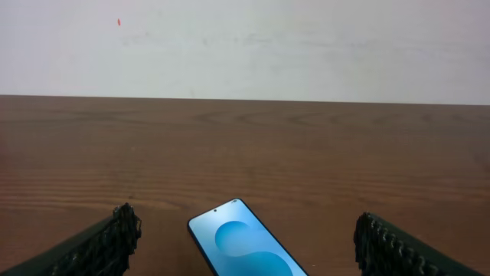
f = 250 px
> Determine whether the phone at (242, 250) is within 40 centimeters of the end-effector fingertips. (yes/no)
yes
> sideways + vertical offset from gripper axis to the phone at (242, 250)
left 0.4 centimeters and down 14.9 centimeters
